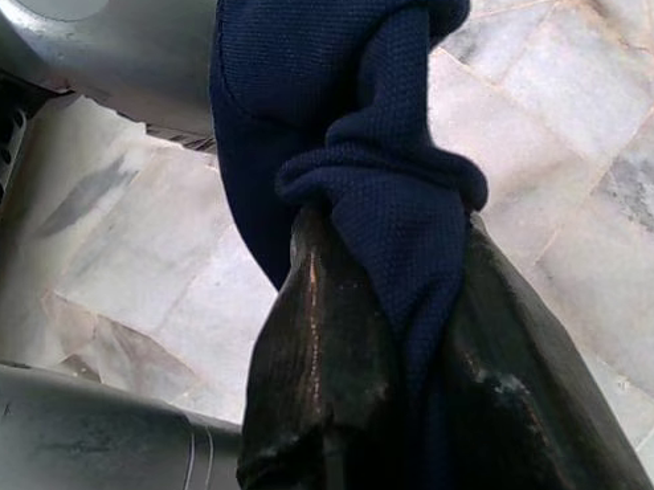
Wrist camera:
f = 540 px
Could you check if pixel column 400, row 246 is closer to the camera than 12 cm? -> yes
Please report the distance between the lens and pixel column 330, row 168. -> I'd say 7.4 cm.
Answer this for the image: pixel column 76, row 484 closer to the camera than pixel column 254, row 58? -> no
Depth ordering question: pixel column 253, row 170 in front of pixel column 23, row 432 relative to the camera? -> yes
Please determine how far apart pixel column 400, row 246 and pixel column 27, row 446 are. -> That's roughly 19.6 cm.
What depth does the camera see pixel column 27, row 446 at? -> Maybe 19.9 cm.
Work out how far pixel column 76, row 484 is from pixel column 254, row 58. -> ~18.3 cm
